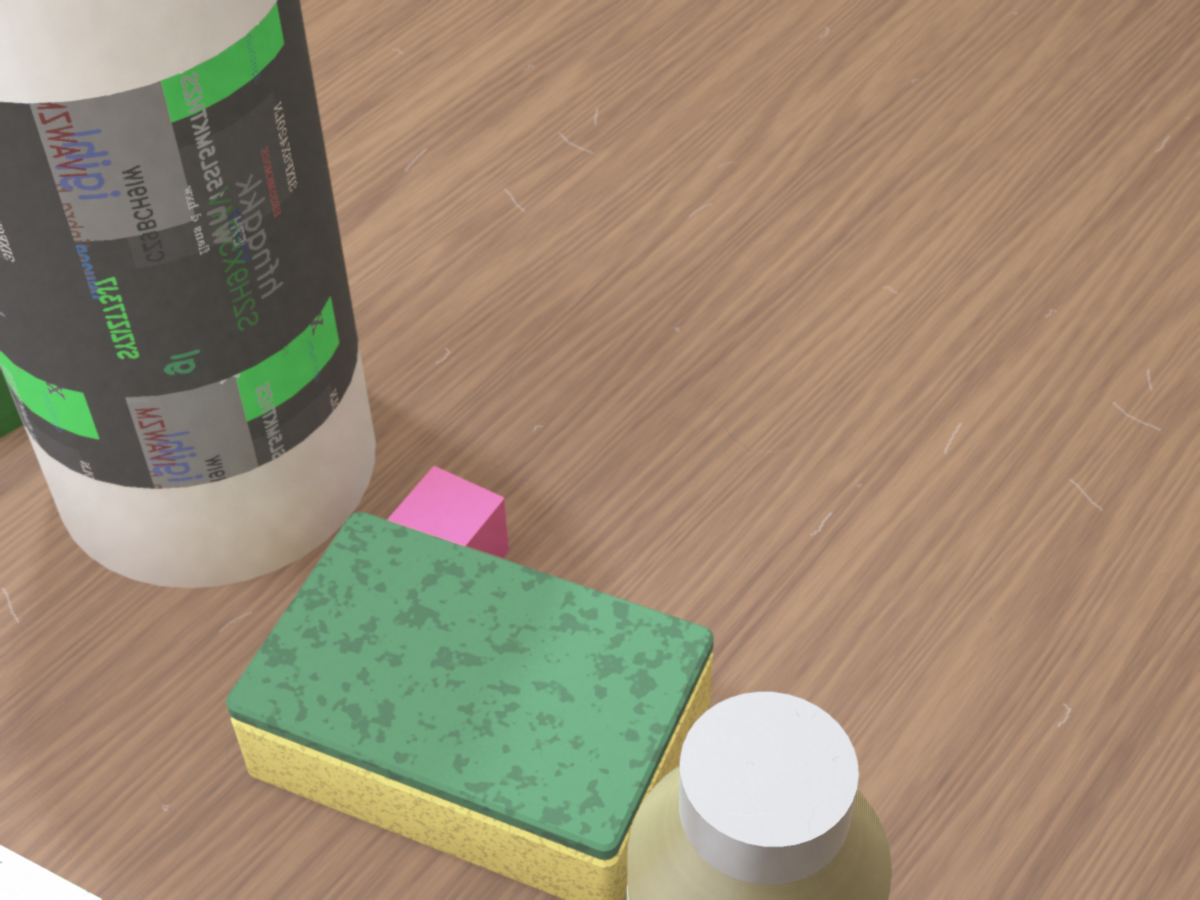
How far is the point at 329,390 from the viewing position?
1.400 feet

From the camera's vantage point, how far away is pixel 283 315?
0.396 m

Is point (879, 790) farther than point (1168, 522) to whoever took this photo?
No

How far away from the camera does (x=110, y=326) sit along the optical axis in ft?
1.230

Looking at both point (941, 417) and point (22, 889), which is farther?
point (941, 417)

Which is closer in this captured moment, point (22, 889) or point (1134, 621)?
point (22, 889)

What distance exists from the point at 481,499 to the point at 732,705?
152 millimetres

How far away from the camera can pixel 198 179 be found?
0.354 m

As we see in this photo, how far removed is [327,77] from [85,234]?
252mm

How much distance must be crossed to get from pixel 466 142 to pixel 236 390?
194mm

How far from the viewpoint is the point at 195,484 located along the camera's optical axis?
416mm

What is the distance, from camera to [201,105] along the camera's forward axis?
0.344m

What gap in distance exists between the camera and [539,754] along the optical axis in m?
0.374

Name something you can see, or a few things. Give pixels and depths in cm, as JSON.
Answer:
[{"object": "sponge", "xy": [473, 705], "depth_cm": 38.3}]

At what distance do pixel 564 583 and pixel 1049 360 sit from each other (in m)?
0.175

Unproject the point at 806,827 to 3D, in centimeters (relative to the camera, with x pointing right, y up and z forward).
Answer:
(3.4, -6.2, 28.1)

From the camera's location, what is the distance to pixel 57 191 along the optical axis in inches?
13.64

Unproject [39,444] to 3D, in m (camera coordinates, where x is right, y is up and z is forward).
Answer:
(-0.139, 0.001, 0.425)
